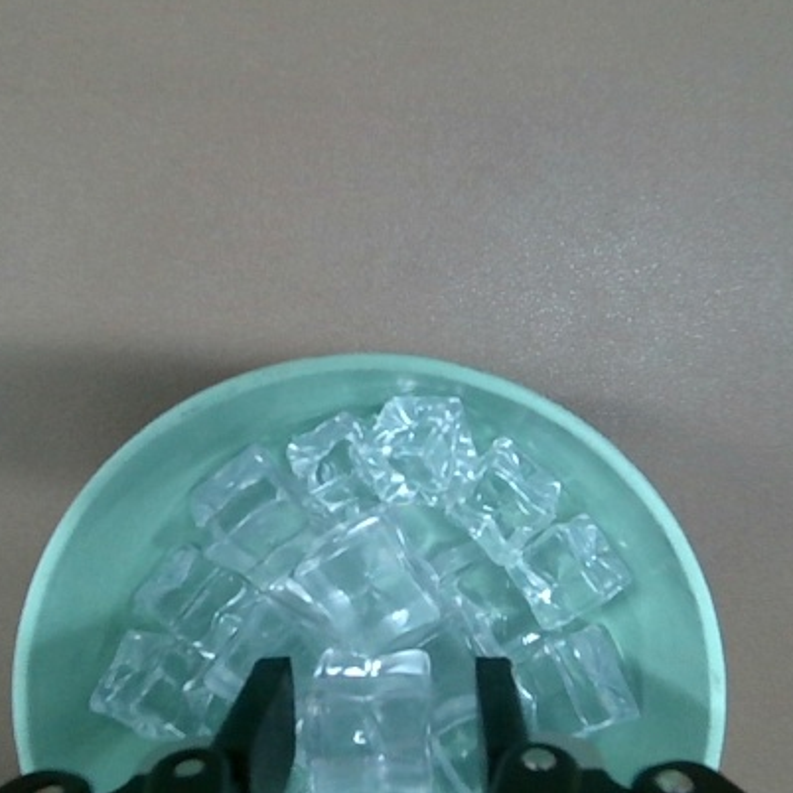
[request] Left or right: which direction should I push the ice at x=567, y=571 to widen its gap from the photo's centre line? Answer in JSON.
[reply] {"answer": "right"}
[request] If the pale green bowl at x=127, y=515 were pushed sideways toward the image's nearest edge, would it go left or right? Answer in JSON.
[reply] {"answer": "left"}
